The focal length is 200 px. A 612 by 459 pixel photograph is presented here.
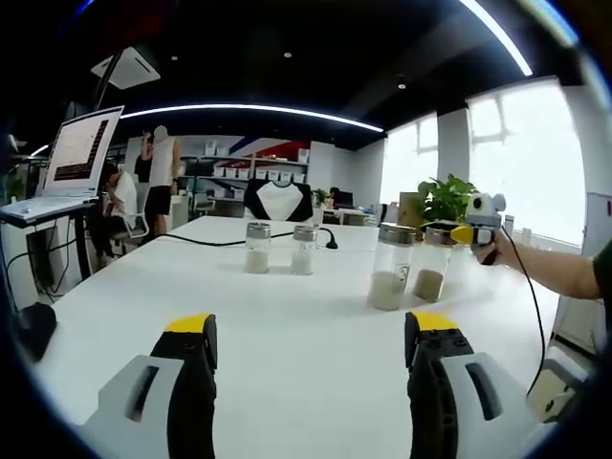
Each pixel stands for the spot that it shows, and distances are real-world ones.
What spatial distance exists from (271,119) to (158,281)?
4769 millimetres

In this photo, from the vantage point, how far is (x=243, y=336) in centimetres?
17.9

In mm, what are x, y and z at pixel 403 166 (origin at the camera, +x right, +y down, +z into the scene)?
(1713, -1159, 3437)

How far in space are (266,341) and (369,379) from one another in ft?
0.350

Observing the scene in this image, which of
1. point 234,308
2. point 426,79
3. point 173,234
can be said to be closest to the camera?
point 234,308

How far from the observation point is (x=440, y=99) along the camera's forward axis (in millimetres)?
2200

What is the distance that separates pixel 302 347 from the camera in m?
0.176

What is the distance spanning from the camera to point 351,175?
526.2 cm

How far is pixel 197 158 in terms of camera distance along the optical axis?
14.241 ft

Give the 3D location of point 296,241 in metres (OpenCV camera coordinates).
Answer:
(-0.029, 0.024, 0.370)

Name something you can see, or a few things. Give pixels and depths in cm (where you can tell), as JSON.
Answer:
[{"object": "potted plant", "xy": [449, 201], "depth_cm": 77.5}, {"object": "laptop", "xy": [76, 158]}, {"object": "black cable", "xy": [206, 245]}]

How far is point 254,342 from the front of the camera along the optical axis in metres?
0.172

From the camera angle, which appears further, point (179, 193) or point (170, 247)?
point (179, 193)

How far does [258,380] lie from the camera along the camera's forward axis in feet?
0.408

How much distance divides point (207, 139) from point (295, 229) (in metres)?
5.331

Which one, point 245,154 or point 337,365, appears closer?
point 337,365

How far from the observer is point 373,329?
21.4 centimetres

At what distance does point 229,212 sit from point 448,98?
16.574 ft
